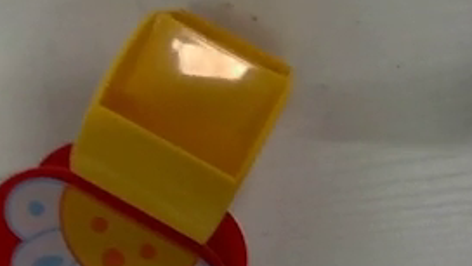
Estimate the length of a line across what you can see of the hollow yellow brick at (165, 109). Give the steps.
Actual size ≈ 3.2 cm
Endpoints: (107, 77), (254, 159)
Apparent size = √((254 − 107)² + (159 − 77)²) = 168 px
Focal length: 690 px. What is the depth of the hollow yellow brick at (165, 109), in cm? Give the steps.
Depth = focal length × actual size / apparent size = 690 × 3.2 / 168 = 13.1 cm
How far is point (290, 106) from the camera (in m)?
0.180
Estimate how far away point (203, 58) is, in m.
0.133
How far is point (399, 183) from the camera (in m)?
0.180
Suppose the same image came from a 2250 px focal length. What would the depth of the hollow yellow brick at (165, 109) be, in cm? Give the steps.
Depth = focal length × actual size / apparent size = 2250 × 3.2 / 168 = 42.9 cm
